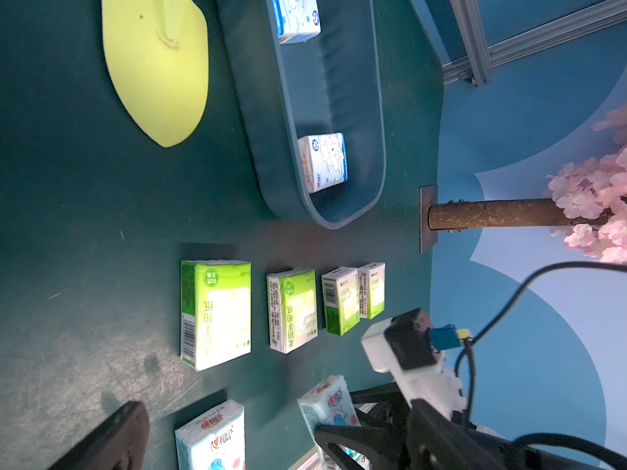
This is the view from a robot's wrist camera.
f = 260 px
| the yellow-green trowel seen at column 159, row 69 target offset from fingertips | Left 8.1cm, up 11.0cm and forward 14.9cm |
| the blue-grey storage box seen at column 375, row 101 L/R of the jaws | Right |
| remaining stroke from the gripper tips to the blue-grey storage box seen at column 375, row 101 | 25.6cm |
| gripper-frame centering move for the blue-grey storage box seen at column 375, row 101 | Right 10.5cm and up 9.5cm |
